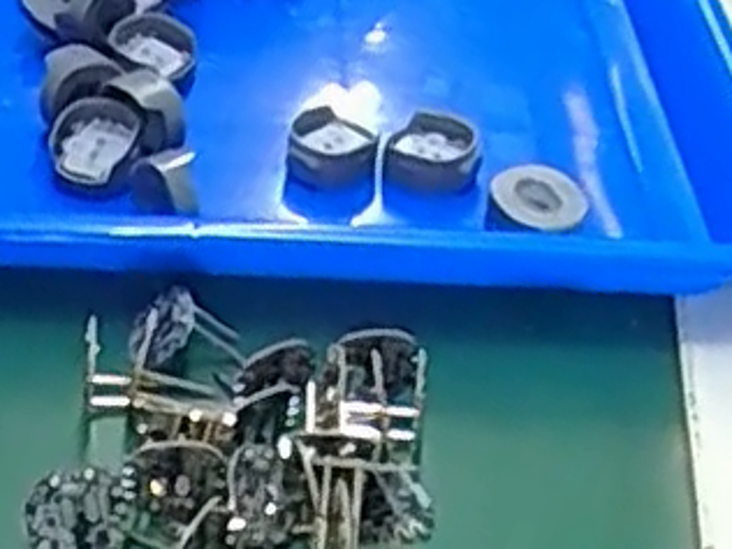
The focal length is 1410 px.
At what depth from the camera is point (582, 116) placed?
1.768ft

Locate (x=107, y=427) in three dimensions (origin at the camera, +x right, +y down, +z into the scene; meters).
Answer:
(-0.065, 0.039, 0.350)

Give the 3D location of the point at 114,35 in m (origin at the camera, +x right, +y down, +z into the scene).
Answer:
(-0.083, -0.079, 0.461)

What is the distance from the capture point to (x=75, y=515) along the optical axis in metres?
0.31

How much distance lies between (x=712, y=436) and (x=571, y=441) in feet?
0.11

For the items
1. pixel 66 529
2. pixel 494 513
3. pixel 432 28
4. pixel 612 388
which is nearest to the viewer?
pixel 66 529

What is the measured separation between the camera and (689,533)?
0.34 meters

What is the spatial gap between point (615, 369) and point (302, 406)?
3.63 inches

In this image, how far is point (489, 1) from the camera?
571 mm

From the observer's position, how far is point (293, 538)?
0.32 meters

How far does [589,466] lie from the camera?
0.36m

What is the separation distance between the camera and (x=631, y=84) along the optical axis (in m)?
0.51

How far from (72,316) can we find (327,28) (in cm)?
18.1

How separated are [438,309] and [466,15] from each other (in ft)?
0.69

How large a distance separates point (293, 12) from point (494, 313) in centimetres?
16.6

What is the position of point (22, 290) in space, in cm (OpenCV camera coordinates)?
(-9.3, 0.4, 37.4)

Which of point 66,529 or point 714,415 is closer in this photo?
point 66,529

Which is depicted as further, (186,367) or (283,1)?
(283,1)

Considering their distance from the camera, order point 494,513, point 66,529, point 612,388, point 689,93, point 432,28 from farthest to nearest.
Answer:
point 432,28 → point 689,93 → point 612,388 → point 494,513 → point 66,529

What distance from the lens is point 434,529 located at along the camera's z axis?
331 millimetres

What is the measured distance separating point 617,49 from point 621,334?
145 millimetres

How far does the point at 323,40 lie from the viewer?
19.79 inches

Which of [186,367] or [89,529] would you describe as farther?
[186,367]
